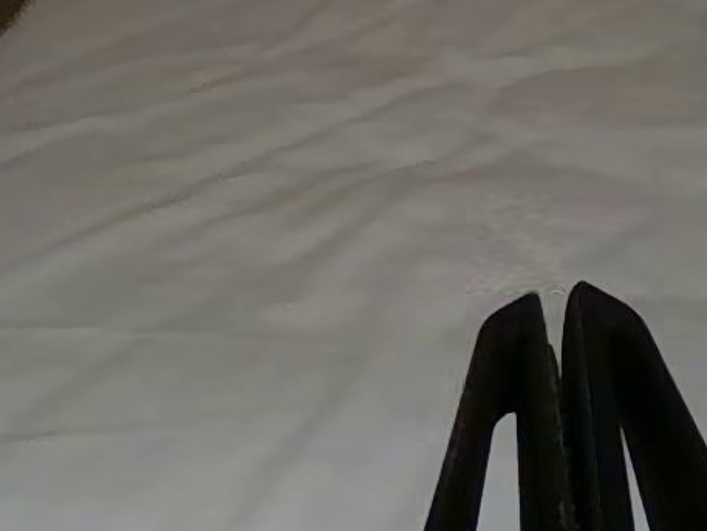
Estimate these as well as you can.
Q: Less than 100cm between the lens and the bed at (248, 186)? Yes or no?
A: Yes
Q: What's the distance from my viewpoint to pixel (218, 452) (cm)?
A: 44.3cm
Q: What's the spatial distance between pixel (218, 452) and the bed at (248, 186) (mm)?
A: 202mm
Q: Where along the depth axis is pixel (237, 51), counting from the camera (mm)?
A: 734mm
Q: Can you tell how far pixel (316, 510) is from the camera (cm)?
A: 41.5cm
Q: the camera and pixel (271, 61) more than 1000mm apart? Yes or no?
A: No
